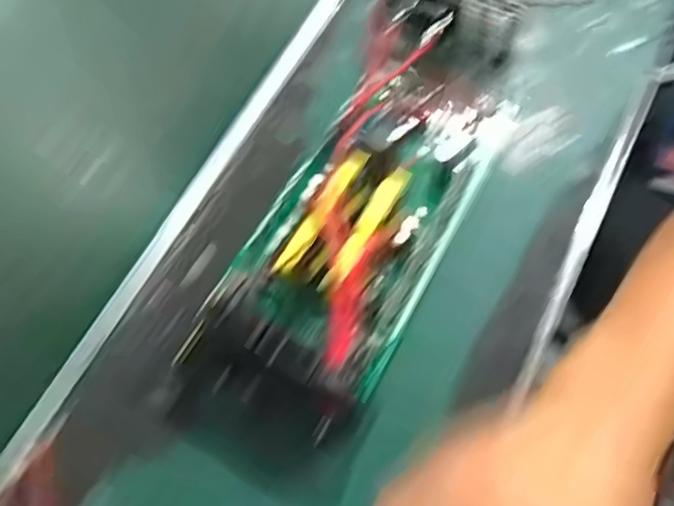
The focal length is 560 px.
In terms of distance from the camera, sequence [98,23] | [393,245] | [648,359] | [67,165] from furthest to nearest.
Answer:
[67,165] → [98,23] → [393,245] → [648,359]

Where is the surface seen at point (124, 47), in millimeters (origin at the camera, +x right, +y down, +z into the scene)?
(-289, -281, 772)

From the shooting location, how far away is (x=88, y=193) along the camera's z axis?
2.786 feet

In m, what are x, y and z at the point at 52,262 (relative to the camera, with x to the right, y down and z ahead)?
(-0.421, 0.015, 0.848)

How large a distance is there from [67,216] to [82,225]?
2.4 cm

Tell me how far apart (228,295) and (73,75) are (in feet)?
1.871

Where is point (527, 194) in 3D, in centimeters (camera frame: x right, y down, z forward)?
(14.2, -4.3, 40.8)

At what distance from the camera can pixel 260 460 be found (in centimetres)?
36.1

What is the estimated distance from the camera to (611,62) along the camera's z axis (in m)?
0.449

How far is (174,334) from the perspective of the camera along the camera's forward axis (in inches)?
15.57

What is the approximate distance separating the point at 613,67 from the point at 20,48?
0.723 m

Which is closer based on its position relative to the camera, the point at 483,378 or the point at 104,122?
the point at 483,378

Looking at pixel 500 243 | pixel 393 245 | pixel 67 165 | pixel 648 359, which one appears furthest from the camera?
pixel 67 165

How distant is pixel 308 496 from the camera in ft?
1.169

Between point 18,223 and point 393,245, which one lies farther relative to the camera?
point 18,223

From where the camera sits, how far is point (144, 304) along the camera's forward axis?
405 millimetres

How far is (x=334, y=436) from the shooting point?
0.367m

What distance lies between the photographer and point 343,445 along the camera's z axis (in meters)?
0.366

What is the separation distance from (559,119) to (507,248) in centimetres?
11.1

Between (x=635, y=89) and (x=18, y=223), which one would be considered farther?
(x=18, y=223)

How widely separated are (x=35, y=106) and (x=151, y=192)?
19.0 centimetres

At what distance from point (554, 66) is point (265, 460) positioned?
1.227 ft

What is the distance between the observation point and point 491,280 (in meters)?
0.412
